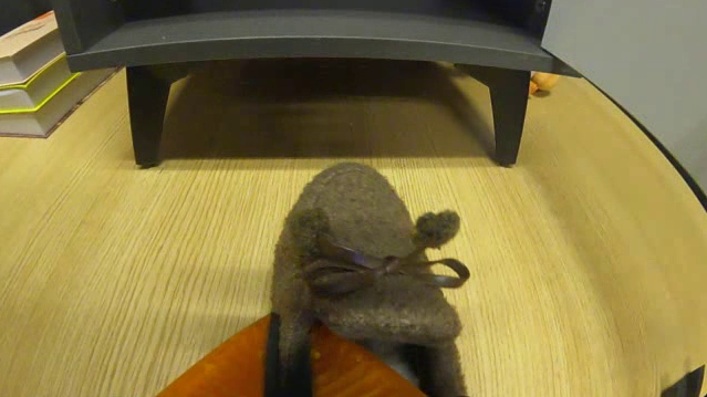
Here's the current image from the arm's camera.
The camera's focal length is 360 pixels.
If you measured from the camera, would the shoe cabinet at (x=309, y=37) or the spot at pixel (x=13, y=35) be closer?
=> The shoe cabinet at (x=309, y=37) is nearer.
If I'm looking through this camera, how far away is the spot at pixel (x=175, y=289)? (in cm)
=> That's 19.9 cm.
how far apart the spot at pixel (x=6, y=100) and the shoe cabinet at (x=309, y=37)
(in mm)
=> About 327 mm.
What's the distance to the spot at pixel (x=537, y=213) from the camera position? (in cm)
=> Estimated at 27.9 cm.
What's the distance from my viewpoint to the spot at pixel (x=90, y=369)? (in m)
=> Depth: 0.144 m.
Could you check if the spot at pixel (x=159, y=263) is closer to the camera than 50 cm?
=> yes
